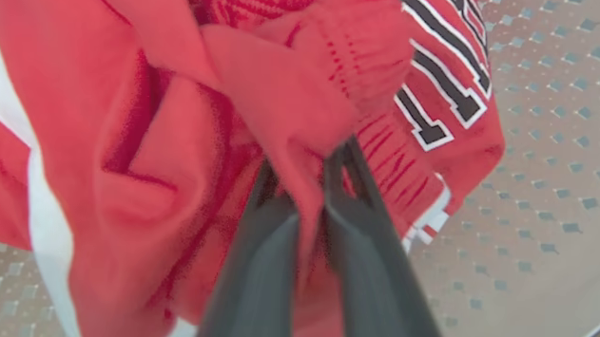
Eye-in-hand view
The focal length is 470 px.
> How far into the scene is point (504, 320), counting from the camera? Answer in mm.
around 166 mm
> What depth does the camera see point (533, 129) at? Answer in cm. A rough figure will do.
around 22 cm
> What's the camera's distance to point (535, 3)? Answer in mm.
around 195 mm
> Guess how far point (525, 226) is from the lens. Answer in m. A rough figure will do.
around 0.19 m
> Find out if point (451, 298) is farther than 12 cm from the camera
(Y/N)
Y
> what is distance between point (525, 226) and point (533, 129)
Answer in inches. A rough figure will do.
around 2 in
